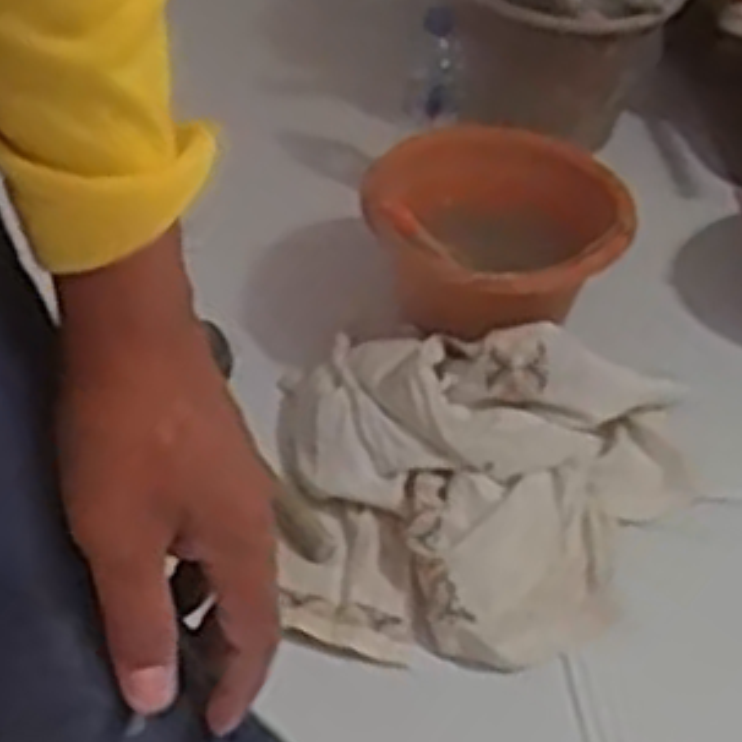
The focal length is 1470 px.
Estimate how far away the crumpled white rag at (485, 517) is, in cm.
128.7
